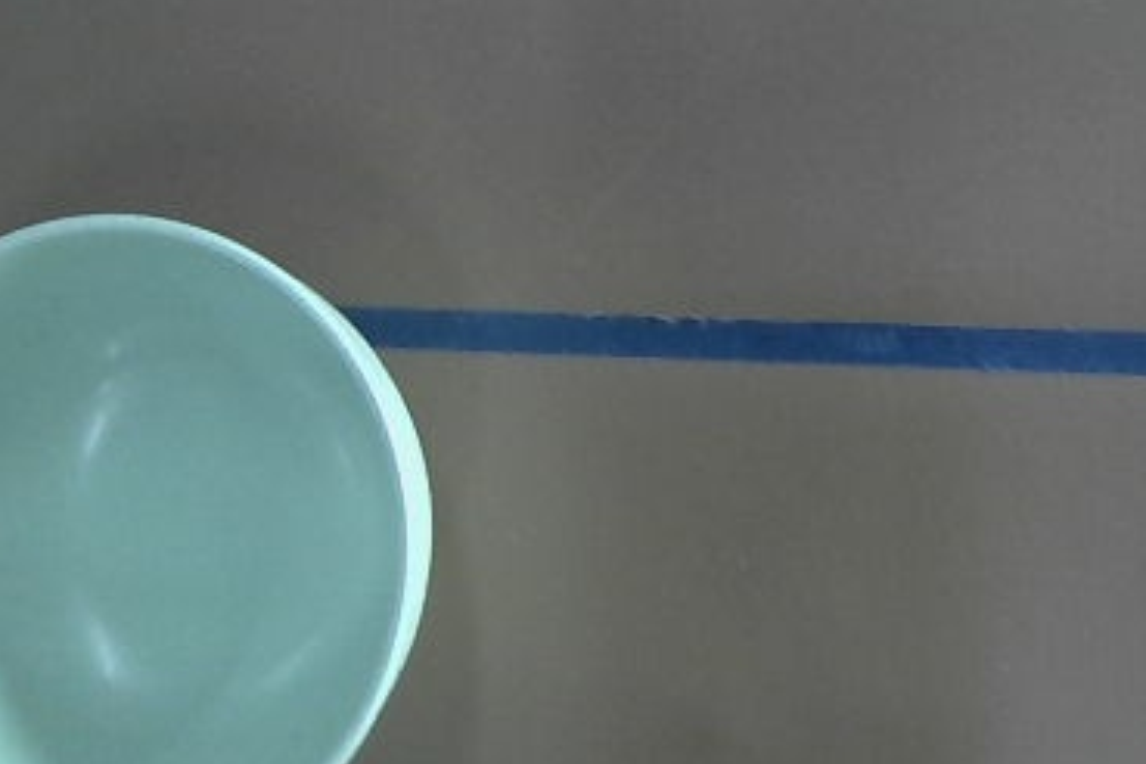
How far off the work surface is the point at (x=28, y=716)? ~24mm
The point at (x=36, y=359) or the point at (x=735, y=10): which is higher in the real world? the point at (x=36, y=359)
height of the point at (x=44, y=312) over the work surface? ~34mm
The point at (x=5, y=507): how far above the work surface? ~16mm
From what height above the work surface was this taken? ~337mm
